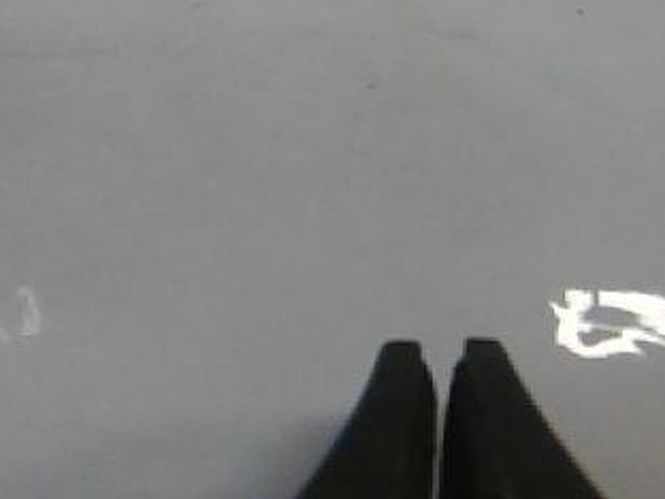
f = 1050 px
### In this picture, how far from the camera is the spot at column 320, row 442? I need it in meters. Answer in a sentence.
The spot at column 320, row 442 sits about 0.149m away.

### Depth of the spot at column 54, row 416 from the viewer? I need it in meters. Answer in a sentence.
It's roughly 0.157m from the lens.

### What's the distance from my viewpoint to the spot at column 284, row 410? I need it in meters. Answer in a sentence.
The spot at column 284, row 410 sits about 0.150m away.

